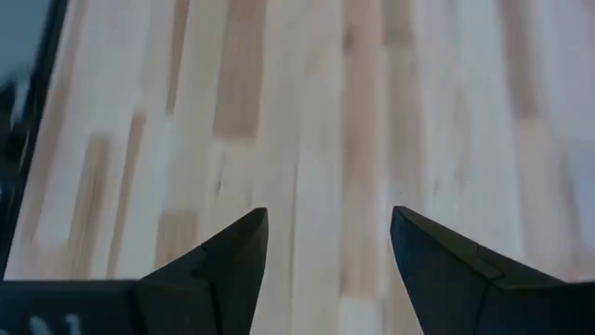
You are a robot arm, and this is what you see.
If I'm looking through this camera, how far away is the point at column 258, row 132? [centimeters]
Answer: around 31.4 cm
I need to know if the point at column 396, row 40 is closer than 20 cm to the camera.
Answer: no
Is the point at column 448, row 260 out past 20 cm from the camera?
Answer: no
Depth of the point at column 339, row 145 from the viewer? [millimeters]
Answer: around 309 mm
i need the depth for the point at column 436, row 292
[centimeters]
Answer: around 7.6 cm
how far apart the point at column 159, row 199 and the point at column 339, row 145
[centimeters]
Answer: around 18.9 cm
